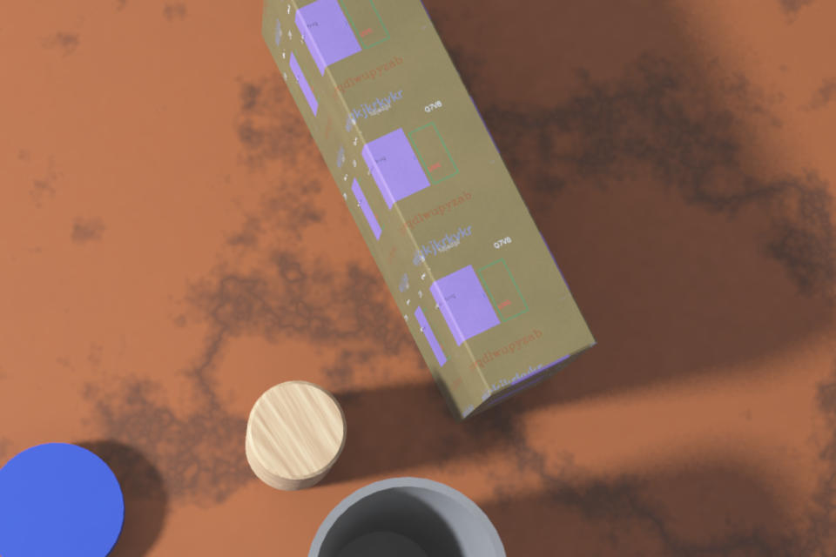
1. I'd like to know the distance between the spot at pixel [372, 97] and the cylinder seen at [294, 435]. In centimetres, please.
11.9 cm
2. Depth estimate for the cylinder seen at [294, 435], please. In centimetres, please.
65.3 cm
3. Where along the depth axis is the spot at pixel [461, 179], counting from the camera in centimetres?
64.0 cm
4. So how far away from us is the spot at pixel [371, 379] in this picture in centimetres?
71.9 cm
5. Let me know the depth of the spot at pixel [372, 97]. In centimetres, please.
64.2 cm
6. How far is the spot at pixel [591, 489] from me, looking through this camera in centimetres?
72.0 cm
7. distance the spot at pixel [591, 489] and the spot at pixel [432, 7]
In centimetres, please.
19.9 cm
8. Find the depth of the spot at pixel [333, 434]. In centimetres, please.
65.4 cm
